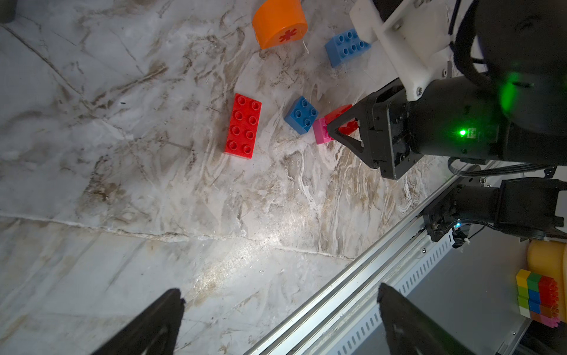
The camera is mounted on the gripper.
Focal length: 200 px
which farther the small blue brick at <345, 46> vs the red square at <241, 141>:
small blue brick
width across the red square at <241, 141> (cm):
3
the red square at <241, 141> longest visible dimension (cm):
6
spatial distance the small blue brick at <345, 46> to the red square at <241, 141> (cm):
20
